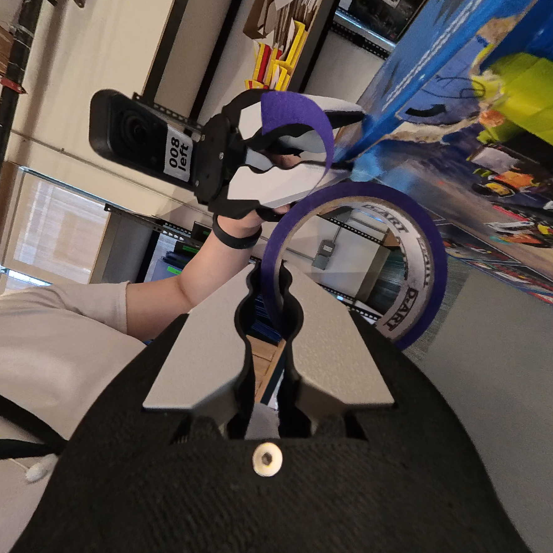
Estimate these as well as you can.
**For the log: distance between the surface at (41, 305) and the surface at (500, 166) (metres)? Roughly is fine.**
about 0.49 meters

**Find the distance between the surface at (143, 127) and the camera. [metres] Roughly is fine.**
about 0.19 meters

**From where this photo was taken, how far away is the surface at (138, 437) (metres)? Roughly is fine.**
about 0.06 meters

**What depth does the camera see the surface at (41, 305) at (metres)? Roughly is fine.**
about 0.35 meters

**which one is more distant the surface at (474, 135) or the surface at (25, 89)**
the surface at (25, 89)

